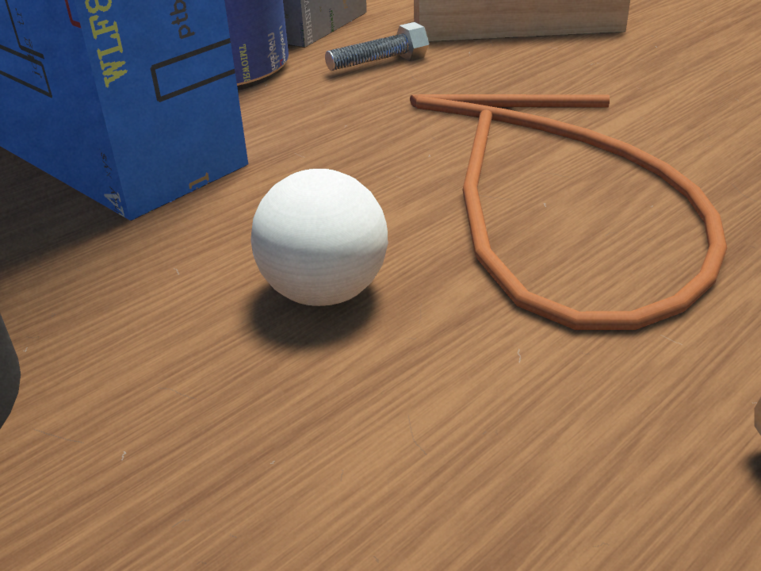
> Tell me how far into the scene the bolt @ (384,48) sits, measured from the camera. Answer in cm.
39.2 cm.
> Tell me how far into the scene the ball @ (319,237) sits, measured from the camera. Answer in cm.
21.4 cm.
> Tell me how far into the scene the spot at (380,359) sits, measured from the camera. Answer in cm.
22.0 cm.
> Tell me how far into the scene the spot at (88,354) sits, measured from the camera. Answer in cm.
22.6 cm.
